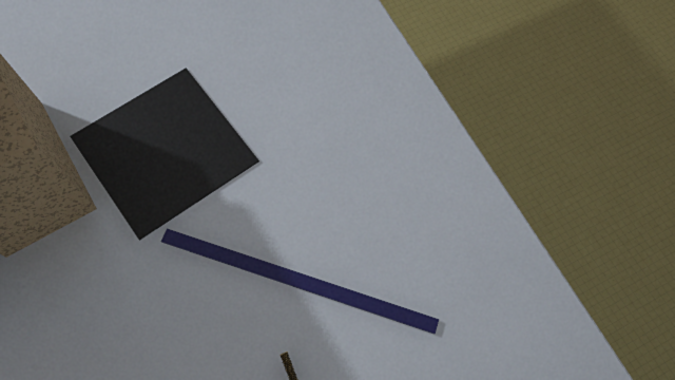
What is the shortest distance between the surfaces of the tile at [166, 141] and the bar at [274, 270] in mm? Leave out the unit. 5
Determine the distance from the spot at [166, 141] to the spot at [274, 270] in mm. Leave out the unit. 131
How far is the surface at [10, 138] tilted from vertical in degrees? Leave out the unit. 90
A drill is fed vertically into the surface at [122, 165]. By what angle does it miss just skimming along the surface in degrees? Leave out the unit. 90
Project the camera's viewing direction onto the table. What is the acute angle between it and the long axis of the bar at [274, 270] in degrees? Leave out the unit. 74
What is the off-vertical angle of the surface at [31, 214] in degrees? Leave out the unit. 0
